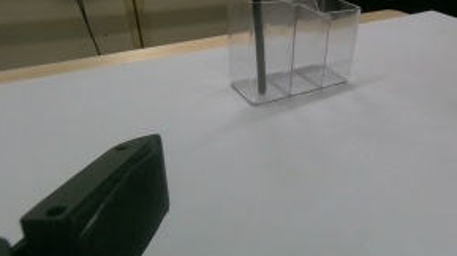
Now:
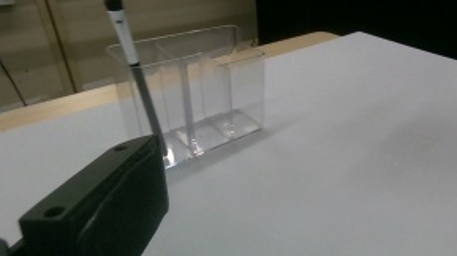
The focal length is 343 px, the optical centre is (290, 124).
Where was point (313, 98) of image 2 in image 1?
[392, 63]
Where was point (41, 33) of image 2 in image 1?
[121, 1]
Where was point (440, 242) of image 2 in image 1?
out of view
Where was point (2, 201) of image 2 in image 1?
[133, 114]
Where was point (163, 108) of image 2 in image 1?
[272, 46]
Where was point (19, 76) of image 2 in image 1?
[99, 39]
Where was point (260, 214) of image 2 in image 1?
[352, 146]
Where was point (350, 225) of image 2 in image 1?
[436, 164]
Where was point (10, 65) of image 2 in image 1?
[93, 29]
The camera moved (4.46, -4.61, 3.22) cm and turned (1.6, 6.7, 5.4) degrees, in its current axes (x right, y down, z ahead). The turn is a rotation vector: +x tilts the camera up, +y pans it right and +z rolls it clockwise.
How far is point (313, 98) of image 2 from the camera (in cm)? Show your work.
Match in image 1: (392, 63)
Lens distortion: small
Corrected for the turn = (392, 63) rotated by (-1.6, -6.7, -5.4) degrees = (344, 67)
Parallax in x = 344 - 313 = 31 px
Pixels from centre = 344 - 290 = 54 px
Depth = (focal length · move right - pixels from centre · move ahead) / parallax = (343 · 4.46 - 54 · 3.22) / 31 = (1529.78 - 173.88) / 31 = 1355.9 / 31 = 43.7 cm
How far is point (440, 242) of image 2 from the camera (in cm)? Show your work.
Match in image 1: out of view, so can't triangulate
Estimated depth ≈ 25.0 cm
